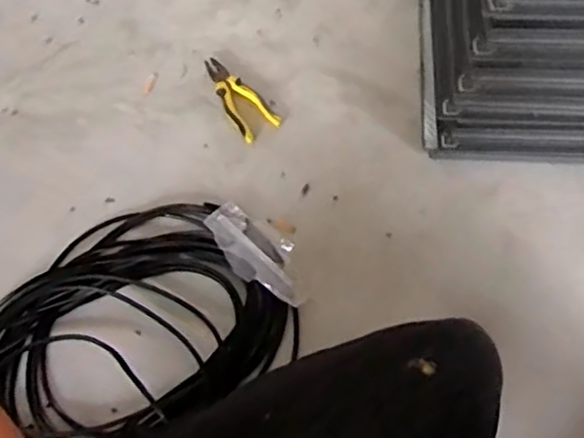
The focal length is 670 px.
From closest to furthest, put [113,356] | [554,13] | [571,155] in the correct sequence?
[554,13] < [113,356] < [571,155]

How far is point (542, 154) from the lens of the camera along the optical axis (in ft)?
3.705

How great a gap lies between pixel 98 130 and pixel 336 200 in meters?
0.431

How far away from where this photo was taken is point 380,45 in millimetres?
1283

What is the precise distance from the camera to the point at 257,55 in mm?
1290

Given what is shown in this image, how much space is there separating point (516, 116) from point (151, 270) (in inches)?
24.56

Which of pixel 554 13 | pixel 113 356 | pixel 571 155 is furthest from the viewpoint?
pixel 571 155

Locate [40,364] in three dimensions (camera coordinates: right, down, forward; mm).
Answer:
(-380, 219, 1022)

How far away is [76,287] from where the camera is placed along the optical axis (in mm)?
1064

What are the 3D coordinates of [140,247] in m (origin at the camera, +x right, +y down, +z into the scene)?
(-0.247, 0.047, 1.103)

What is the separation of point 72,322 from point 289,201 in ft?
1.299

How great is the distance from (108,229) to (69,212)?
6.9cm

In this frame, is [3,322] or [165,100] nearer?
[3,322]

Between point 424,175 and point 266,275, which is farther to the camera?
point 424,175

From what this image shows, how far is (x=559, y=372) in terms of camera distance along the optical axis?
989 mm

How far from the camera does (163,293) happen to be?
41.98 inches

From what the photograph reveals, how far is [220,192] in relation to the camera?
113.8 centimetres

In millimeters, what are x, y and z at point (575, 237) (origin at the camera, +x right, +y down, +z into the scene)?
(444, 28, 1050)

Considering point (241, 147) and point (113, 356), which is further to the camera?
point (241, 147)

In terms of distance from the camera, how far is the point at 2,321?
1.034 meters

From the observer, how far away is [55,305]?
1050 mm

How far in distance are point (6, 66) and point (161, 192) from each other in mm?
405

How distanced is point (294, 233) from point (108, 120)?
0.388 m
